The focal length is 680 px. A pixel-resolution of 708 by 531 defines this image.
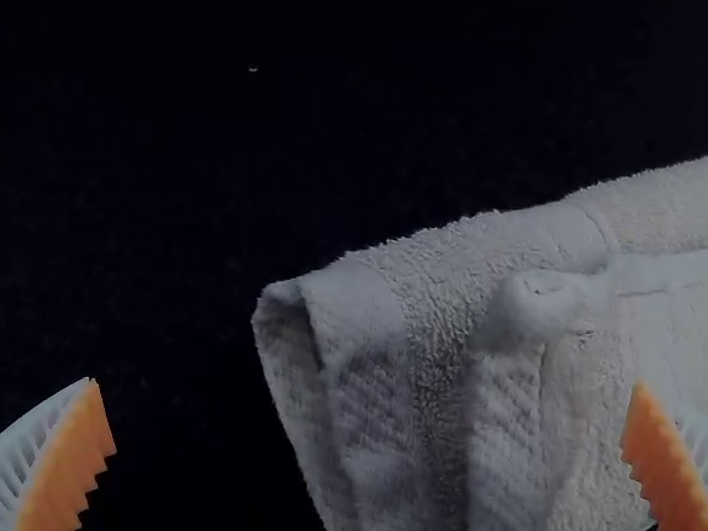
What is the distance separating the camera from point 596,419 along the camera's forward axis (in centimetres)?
13.6

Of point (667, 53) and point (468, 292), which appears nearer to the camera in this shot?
point (468, 292)

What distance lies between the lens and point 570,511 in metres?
0.129

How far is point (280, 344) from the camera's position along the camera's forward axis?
6.23 inches

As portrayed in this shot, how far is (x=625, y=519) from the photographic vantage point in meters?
0.134

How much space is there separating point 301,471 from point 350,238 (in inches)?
2.50

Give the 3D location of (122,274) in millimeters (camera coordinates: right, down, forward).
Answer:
(-58, 2, 161)

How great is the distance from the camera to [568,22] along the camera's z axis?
238mm

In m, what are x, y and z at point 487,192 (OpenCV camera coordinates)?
(0.039, -0.021, 0.195)

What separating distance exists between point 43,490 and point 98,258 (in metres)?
0.087

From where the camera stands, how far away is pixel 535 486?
0.360ft

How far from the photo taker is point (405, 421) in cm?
12.7

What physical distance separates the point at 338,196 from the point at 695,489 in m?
0.125

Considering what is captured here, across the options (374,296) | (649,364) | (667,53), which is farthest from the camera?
(667,53)

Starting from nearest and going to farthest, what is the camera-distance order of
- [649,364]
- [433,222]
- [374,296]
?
[374,296], [649,364], [433,222]

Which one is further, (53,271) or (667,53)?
(667,53)

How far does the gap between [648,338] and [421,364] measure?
0.064m

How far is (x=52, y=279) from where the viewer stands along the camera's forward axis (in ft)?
0.514

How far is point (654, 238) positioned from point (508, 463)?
0.094 meters

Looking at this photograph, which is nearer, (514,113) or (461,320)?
(461,320)

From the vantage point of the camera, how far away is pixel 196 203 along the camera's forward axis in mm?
173

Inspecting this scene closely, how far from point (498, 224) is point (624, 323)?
1.53 inches

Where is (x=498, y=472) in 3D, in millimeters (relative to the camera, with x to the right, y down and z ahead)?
(24, 35, 109)
